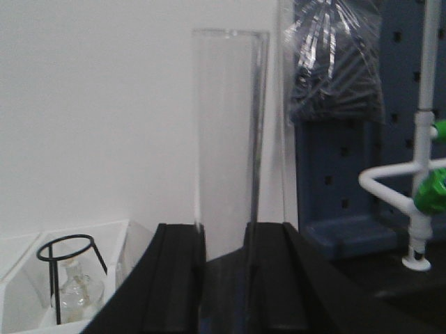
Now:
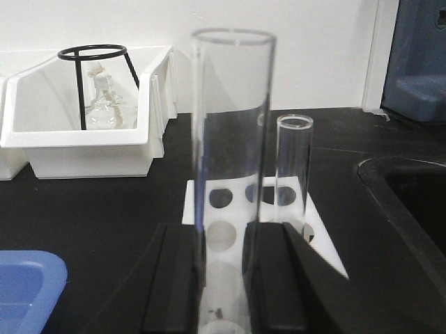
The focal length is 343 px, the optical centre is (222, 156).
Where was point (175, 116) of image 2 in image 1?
hidden
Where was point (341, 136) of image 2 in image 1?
hidden
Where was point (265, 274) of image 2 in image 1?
on the gripper
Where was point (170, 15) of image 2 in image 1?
[126, 196]
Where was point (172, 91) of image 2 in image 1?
[130, 257]
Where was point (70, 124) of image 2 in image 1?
[42, 305]
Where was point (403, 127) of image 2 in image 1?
hidden
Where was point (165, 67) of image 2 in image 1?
[124, 242]
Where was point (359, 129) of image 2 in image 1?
hidden
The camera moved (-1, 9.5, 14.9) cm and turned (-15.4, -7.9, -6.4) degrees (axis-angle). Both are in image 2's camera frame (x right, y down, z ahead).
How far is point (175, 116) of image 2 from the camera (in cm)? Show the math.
Same point in image 1: hidden, so can't triangulate
Depth ≈ 56.1 cm
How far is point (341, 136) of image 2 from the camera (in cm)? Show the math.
Same point in image 1: hidden, so can't triangulate
Depth ≈ 48.4 cm
